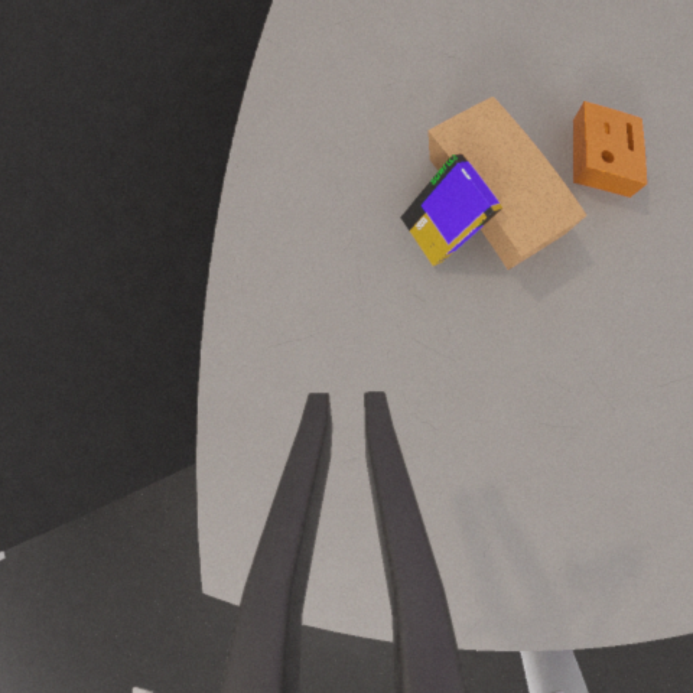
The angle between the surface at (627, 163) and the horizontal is 0 deg.
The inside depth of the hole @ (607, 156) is 1 centimetre.
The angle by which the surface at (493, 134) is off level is 0 deg.
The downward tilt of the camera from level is 77 deg.
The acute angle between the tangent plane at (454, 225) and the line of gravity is 39 deg.
